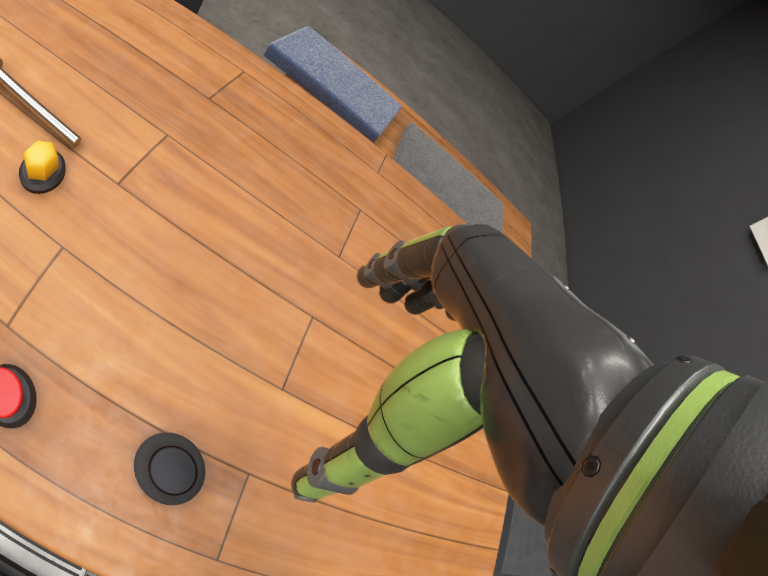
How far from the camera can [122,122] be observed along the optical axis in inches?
19.90

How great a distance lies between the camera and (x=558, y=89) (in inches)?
175.65

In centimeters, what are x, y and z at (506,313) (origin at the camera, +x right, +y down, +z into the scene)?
(3.0, 0.6, 9.4)

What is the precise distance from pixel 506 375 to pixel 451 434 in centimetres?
2.9

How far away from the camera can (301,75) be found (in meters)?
1.154

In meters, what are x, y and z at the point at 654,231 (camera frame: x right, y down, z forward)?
(2.139, -0.447, 2.599)

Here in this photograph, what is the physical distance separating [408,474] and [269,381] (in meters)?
0.285

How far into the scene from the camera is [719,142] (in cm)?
232.5

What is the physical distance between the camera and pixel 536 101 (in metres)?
4.705

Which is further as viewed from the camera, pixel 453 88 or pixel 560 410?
pixel 453 88

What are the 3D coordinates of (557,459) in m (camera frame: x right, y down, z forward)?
(0.033, 0.033, 0.065)

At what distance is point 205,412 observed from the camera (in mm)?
459

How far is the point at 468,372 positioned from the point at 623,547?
0.187ft

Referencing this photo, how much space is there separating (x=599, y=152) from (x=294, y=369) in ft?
14.017

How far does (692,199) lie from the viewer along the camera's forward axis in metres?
2.388

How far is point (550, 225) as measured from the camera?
10.991 feet

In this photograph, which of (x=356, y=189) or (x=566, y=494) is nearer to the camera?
(x=566, y=494)

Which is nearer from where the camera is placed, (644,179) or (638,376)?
(638,376)

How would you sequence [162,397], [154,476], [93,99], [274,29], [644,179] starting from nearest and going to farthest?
1. [154,476]
2. [162,397]
3. [93,99]
4. [274,29]
5. [644,179]

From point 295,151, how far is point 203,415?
1.656 feet

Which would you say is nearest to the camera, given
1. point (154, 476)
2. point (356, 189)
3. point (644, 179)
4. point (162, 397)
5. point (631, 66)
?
point (154, 476)

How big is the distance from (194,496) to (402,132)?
4.562ft

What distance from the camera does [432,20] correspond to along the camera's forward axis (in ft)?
12.227
